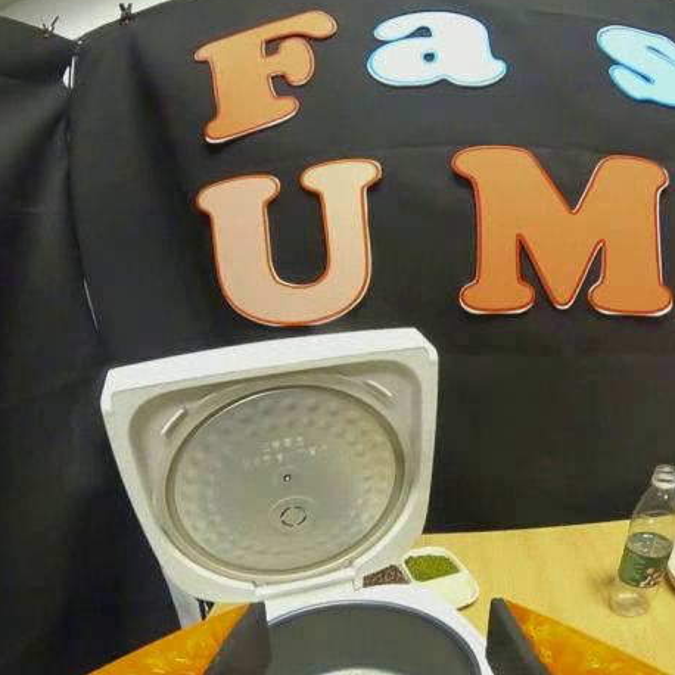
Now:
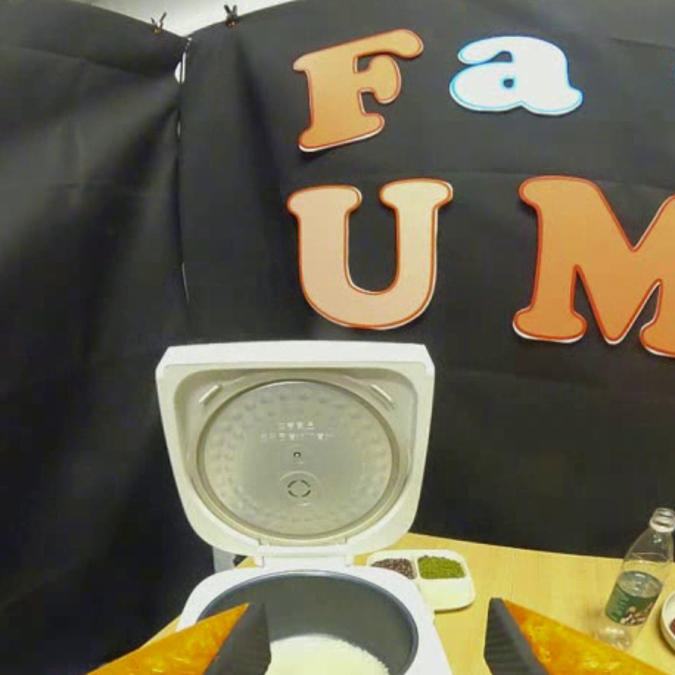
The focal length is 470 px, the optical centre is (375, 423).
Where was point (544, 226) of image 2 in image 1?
[481, 197]
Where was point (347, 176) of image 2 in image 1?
[261, 164]
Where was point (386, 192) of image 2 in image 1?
[308, 176]
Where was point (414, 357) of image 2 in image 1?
[411, 342]
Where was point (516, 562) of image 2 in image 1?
[504, 546]
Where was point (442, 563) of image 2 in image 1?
[432, 561]
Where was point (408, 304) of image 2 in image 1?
[345, 292]
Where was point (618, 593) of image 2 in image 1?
[630, 557]
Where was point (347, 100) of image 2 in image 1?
[256, 86]
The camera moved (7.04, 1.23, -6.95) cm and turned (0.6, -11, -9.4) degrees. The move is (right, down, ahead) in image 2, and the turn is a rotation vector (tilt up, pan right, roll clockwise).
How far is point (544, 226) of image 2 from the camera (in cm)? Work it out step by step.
Same point in image 1: (481, 197)
Lens distortion: too large to triangulate
Estimated depth ≈ 68.5 cm
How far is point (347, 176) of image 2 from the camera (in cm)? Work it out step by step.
Same point in image 1: (261, 164)
Lens distortion: too large to triangulate
Estimated depth ≈ 82.3 cm
